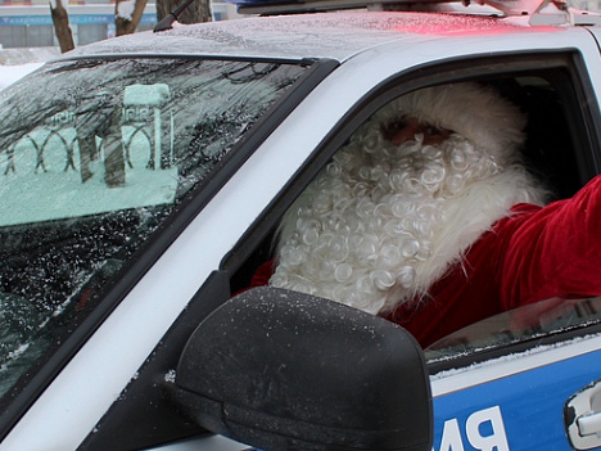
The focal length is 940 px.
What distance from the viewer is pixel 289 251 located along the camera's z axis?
1820 millimetres

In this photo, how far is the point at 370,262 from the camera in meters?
1.78

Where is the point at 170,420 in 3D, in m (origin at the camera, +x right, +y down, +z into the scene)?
(-0.18, 0.26, 1.27)

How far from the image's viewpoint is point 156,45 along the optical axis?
6.88ft

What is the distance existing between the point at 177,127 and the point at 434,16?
2.30 feet

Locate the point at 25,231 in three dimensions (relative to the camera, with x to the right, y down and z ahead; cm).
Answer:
(-48, 1, 164)

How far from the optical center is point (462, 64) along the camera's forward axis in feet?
5.83

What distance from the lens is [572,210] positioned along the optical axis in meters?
1.64

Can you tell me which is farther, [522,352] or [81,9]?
[81,9]

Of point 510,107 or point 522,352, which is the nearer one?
point 522,352

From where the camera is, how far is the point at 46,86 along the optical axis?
213 centimetres

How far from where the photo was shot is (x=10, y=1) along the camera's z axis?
67133 mm

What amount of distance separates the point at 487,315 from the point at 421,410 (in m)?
0.74

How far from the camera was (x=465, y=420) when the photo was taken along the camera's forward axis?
152 cm

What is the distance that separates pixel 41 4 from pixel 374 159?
225 feet

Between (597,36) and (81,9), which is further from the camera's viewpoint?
(81,9)

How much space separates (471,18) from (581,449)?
94 centimetres

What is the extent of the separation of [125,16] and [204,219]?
8046 mm

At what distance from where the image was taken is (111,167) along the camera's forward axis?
169 centimetres

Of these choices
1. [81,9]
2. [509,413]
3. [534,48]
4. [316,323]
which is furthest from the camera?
[81,9]

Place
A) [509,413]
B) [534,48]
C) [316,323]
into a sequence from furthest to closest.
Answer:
[534,48] > [509,413] > [316,323]

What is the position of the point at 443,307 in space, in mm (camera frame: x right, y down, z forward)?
(281, 161, 1846)

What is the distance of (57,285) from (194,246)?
0.23m
